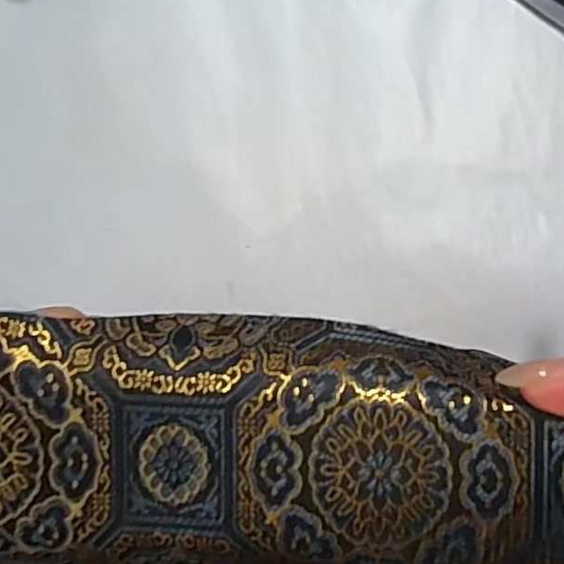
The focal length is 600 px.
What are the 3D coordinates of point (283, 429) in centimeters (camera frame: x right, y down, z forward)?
(0.1, 3.4, 13.4)

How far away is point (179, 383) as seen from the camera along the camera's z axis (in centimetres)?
13.9

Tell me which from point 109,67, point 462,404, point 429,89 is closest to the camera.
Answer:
point 462,404

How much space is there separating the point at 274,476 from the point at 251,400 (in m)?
0.02

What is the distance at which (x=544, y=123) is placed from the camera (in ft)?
1.22

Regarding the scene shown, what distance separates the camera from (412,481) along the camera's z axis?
0.13m

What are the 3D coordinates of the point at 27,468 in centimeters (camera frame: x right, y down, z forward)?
(-5.9, 4.5, 14.4)

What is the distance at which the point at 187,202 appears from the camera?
1.373 ft

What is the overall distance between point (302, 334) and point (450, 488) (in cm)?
4.9

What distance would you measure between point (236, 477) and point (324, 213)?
0.28m

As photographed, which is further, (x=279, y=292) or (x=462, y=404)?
(x=279, y=292)

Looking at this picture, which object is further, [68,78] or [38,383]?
[68,78]

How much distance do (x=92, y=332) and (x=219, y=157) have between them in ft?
0.92

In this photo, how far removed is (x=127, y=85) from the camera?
42.5 cm

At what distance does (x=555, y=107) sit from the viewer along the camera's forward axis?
0.37m

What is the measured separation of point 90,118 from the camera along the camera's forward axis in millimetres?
428

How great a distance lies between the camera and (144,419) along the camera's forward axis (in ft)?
0.46

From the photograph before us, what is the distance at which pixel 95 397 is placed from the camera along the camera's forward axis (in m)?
0.14

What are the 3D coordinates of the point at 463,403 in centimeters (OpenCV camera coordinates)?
(4.0, 2.7, 12.7)

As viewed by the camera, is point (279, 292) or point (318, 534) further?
point (279, 292)

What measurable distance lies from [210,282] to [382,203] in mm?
124

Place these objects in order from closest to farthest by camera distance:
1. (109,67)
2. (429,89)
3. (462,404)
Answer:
(462,404) < (429,89) < (109,67)

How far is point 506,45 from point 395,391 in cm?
32.1
